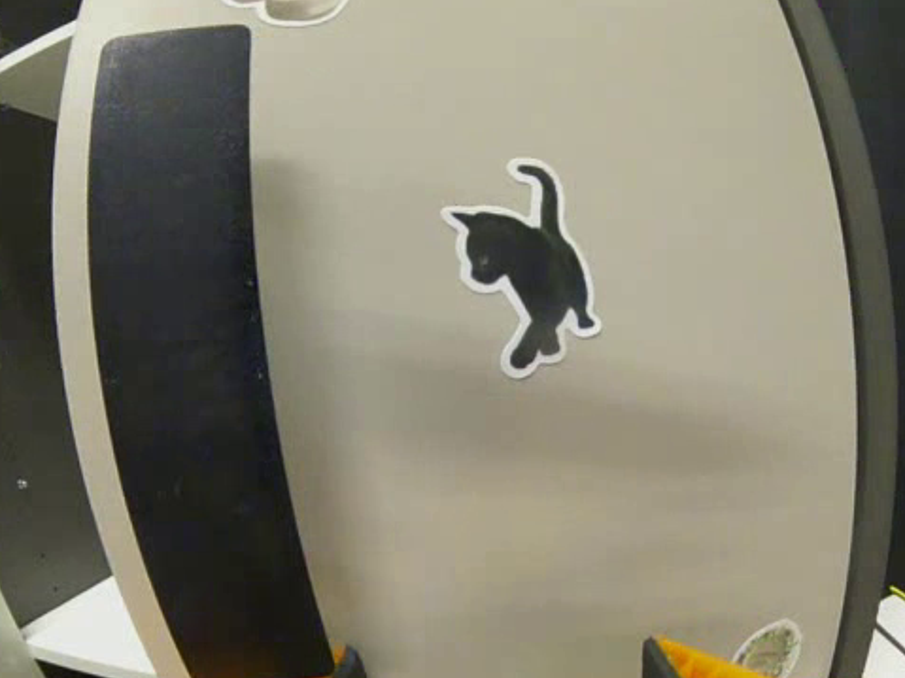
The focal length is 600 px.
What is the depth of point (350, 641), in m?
0.14
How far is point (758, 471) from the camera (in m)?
0.16
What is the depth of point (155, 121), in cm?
9.7
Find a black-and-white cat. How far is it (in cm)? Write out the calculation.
Pixel: (524, 257)
Edges: (469, 285), (575, 249)
Apparent size = √((575 − 469)² + (285 − 249)²) = 112 px
Actual size ≈ 2.9 cm
Depth = focal length × actual size / apparent size = 600 × 2.9 / 112 = 15.5 cm
